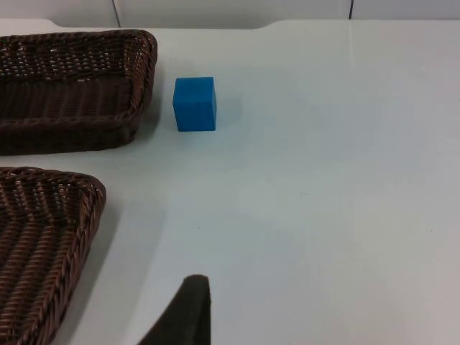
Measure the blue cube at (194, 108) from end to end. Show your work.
Real size ~ 6.7 cm
Endpoints: (194, 77), (194, 131)
Size in pixels = 131 - 77 = 54 px
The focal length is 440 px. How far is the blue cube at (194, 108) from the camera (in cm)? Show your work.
Depth = focal length * real size / size in pixels = 440 * 6.7 / 54 = 54.6 cm
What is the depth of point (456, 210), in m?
0.467
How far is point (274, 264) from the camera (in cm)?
43.8
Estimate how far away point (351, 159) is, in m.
0.524
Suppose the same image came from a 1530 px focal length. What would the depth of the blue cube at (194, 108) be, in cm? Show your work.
Depth = focal length * real size / size in pixels = 1530 * 6.7 / 54 = 189.8 cm
